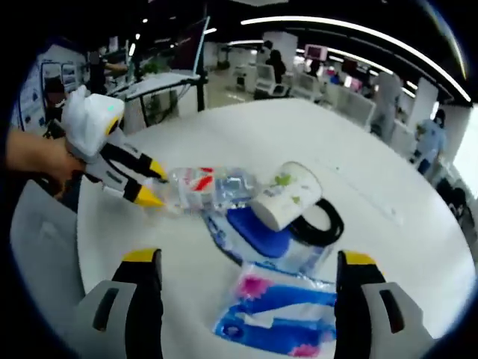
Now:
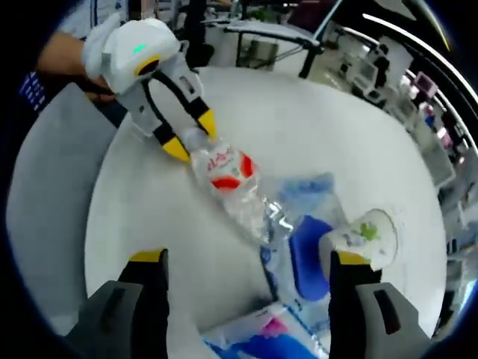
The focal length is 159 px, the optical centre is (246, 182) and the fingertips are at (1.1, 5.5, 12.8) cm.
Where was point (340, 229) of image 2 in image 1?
[259, 190]
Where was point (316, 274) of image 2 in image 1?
[267, 233]
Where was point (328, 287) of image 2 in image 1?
[287, 238]
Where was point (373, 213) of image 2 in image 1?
[285, 166]
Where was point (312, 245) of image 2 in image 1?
[250, 214]
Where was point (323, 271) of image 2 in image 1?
[269, 227]
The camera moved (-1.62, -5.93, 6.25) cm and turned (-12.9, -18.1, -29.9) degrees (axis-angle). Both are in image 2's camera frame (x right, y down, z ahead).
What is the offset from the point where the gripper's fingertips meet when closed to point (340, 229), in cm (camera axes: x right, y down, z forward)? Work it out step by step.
Same point in image 1: (259, 190)
Lens distortion: too large to triangulate
Estimated depth ≈ 13.5 cm
Right of the camera ≈ 9.5 cm
Down from the camera ≈ 4.7 cm
From the fingertips = (right, down, depth) − fingertips = (9.5, 4.7, 13.5) − (1.1, 5.5, 12.8) = (8.4, -0.8, 0.7) cm
If I closed now, would that point be between the fingertips? no
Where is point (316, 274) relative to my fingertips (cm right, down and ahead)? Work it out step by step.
Same point in image 1: (267, 233)
Lens distortion: too large to triangulate
Estimated depth ≈ 15.2 cm
Right of the camera ≈ 8.3 cm
Down from the camera ≈ 10.9 cm
From the fingertips = (right, down, depth) − fingertips = (8.3, 10.9, 15.2) − (1.1, 5.5, 12.8) = (7.2, 5.4, 2.4) cm
If I closed now, would that point be between the fingertips? no
